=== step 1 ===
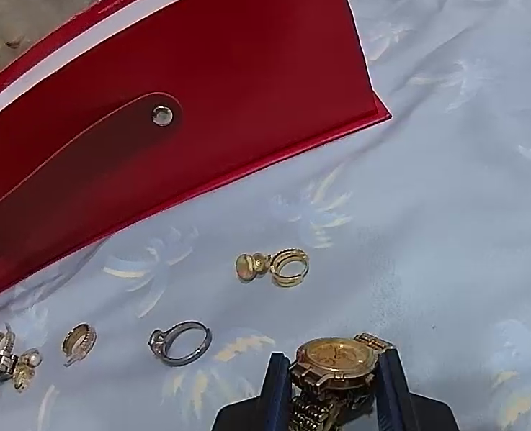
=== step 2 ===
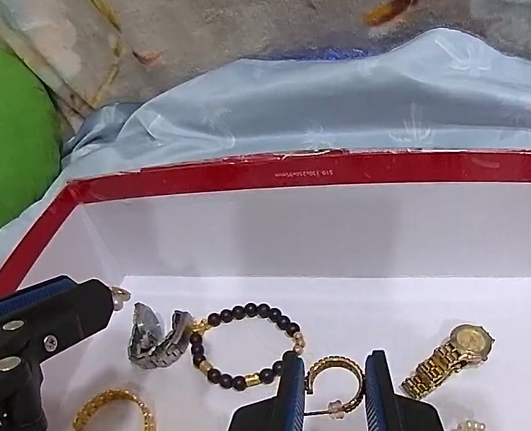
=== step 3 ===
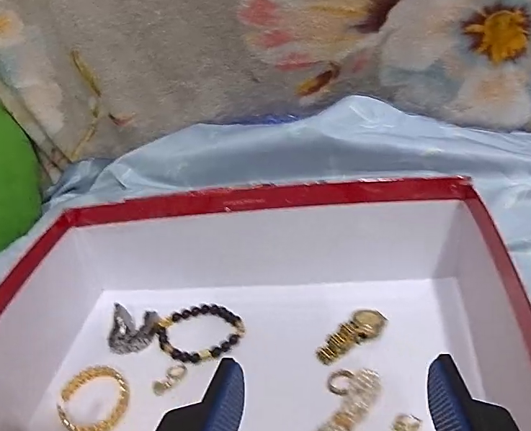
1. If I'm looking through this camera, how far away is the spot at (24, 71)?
approximately 52.5 centimetres
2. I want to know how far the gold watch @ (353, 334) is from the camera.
approximately 28.5 centimetres
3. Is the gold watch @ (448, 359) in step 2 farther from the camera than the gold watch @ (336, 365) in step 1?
yes
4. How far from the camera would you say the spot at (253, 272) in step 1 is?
approximately 16.7 centimetres
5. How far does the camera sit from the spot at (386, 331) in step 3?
approximately 29.4 centimetres
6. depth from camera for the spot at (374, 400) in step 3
approximately 24.6 centimetres
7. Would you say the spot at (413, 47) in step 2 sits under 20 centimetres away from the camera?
no
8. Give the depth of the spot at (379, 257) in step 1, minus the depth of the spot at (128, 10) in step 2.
-26.2 centimetres
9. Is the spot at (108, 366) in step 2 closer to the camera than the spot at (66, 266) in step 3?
yes
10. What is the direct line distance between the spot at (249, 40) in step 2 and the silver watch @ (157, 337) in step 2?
approximately 29.0 centimetres
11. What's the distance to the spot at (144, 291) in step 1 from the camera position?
approximately 18.7 centimetres
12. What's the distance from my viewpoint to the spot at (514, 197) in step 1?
approximately 14.2 centimetres
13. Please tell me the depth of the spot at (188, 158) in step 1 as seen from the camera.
approximately 21.6 centimetres
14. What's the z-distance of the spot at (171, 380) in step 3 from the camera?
approximately 29.1 centimetres
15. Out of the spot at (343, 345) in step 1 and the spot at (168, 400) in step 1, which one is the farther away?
the spot at (168, 400) in step 1
